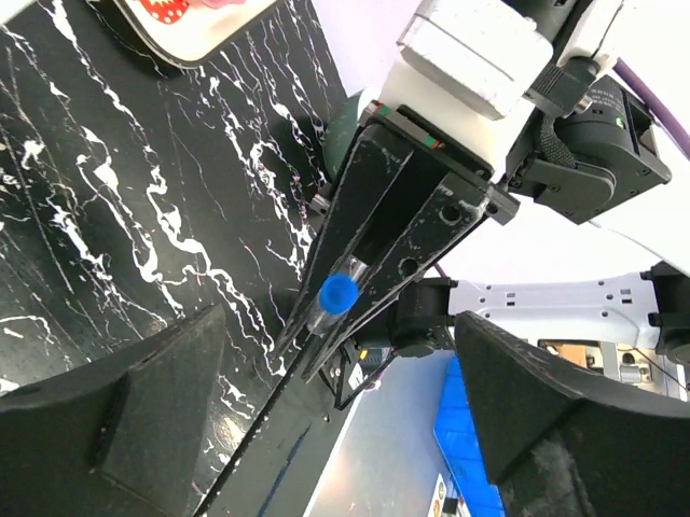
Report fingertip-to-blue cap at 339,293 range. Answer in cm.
0.8
